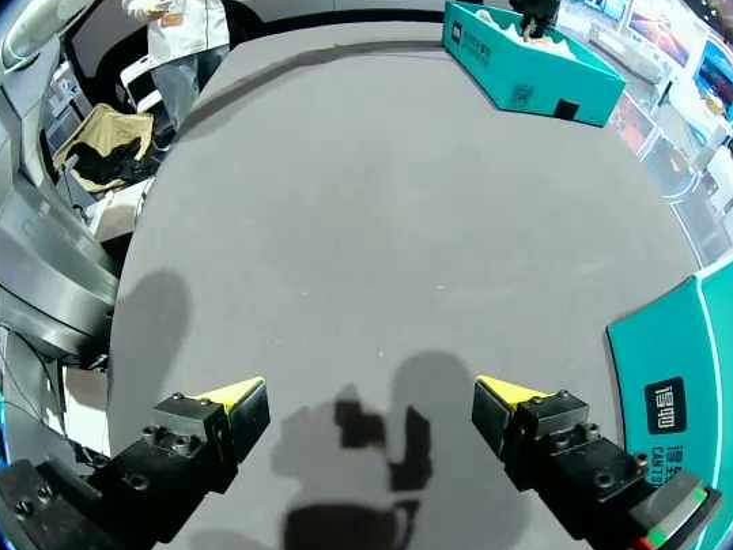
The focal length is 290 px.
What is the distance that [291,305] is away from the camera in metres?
0.28

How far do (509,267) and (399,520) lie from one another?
0.902 feet

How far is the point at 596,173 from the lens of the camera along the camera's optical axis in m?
0.35

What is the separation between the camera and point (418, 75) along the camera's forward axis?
474 mm

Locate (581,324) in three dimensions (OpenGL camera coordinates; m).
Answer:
(0.235, -0.054, -0.249)

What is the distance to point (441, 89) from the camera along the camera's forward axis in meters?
0.45

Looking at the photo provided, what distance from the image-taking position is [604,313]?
0.25 m

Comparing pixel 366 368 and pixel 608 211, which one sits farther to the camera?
pixel 608 211

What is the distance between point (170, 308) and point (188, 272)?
0.157ft

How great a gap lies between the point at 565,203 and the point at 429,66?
0.42 m

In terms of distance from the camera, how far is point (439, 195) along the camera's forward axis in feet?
1.08

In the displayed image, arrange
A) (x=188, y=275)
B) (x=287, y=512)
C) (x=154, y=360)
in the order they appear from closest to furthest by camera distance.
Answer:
(x=287, y=512)
(x=154, y=360)
(x=188, y=275)

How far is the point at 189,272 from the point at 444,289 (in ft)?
0.95

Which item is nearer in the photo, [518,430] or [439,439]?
[518,430]

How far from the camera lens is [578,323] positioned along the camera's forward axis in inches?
9.85

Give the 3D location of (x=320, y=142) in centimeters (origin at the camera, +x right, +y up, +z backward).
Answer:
(-6.7, 19.1, -38.2)

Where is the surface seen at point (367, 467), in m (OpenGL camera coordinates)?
(0.001, -0.165, -0.208)

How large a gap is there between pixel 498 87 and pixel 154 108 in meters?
1.91

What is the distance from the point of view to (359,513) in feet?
0.62

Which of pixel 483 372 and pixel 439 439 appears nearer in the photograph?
pixel 439 439

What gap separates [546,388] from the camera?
225 millimetres

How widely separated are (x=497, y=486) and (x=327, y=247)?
29.6cm

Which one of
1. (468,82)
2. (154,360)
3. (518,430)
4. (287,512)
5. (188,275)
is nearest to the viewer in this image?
(518,430)
